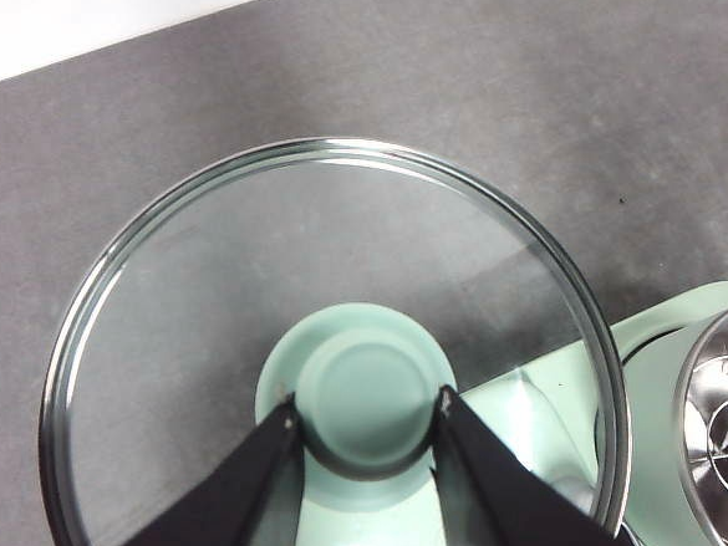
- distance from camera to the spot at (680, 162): 468 millimetres
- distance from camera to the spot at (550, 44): 499 millimetres
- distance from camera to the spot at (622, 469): 154 millimetres
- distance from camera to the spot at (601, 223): 449 millimetres
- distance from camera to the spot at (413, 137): 465 millimetres
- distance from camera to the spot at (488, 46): 496 millimetres
